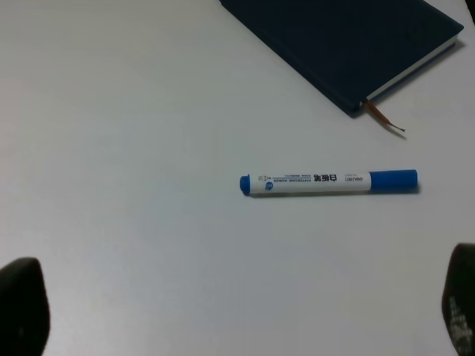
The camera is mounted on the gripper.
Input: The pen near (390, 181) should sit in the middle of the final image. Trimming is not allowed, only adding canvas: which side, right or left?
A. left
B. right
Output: B.
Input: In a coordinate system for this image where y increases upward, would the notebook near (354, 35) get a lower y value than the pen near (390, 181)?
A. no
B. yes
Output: A.
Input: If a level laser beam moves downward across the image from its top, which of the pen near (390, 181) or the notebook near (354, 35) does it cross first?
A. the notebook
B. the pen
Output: A.
